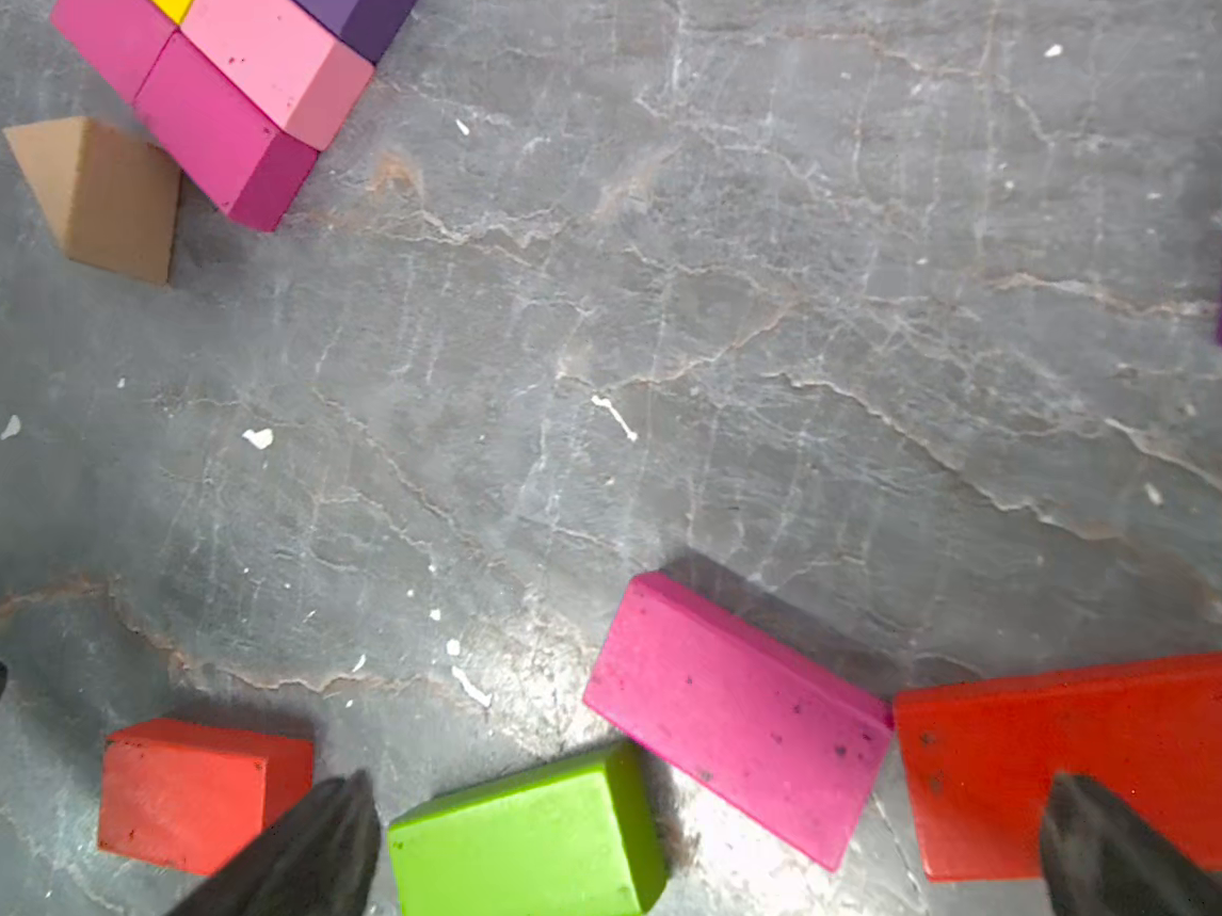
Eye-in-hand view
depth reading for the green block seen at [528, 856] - 15 centimetres
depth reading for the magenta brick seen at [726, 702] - 14 centimetres
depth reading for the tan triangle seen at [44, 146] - 22 centimetres
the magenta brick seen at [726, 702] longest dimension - 6 centimetres
